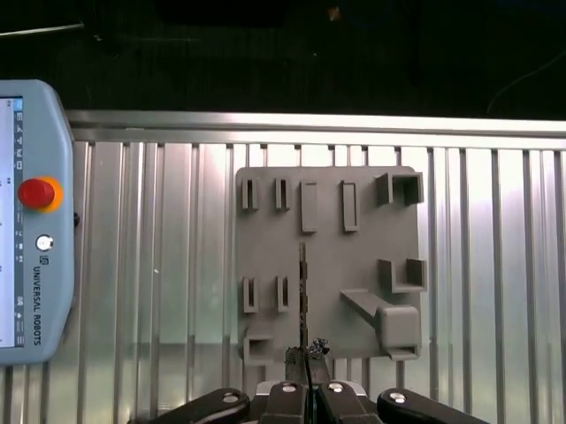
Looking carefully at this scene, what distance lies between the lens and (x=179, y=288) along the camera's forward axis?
1.293ft

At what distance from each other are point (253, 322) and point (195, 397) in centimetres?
10.6

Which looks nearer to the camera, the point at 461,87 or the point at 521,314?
the point at 521,314

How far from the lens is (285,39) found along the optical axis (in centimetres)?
121.9

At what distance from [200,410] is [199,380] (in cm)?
32.3

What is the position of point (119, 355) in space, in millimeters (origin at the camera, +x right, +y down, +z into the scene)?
(-181, 155, 388)

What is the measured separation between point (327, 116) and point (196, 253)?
219 millimetres

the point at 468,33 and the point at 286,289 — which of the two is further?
the point at 468,33

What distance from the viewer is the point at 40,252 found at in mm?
354

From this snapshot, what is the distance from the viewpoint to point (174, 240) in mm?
396

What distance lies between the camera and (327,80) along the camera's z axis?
1.216m

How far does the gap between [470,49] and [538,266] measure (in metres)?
1.146

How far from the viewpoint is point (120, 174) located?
1.305 feet

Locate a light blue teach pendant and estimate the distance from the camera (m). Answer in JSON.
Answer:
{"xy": [31, 222], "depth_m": 0.355}

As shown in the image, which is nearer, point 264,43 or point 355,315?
point 355,315

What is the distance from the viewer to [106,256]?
15.45 inches

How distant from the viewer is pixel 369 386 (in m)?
0.398

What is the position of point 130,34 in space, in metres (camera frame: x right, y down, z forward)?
(-0.516, -0.625, 1.184)
